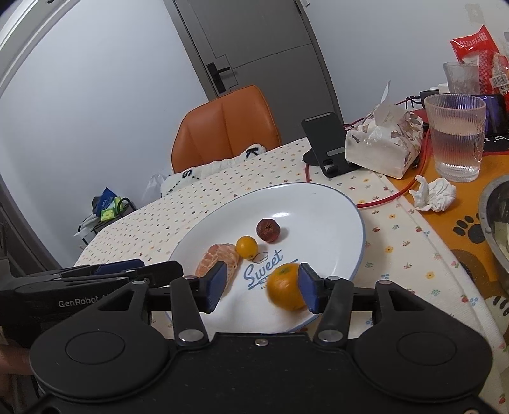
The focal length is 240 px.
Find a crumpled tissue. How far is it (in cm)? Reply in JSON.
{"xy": [434, 194], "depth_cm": 20.7}
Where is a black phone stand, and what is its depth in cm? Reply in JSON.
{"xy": [328, 143], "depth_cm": 35.4}
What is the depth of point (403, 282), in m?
0.159
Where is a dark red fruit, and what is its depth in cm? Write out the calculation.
Pixel: (268, 230)
Edge pixels: (259, 221), (277, 239)
Size in pixels = √((277 - 259)² + (239 - 221)²) = 25 px
True size ≈ 2.8 cm
Distance from the camera = focal length · true size / size in pixels = 240 · 2.8 / 25 = 26.9 cm
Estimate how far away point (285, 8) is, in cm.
121.3
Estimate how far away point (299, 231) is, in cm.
25.5
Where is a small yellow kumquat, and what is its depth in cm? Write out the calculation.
Pixel: (247, 247)
Edge pixels: (238, 239), (255, 256)
Size in pixels = √((255 - 238)² + (256 - 239)²) = 24 px
True size ≈ 2.5 cm
Distance from the camera = focal length · true size / size in pixels = 240 · 2.5 / 24 = 25.0 cm
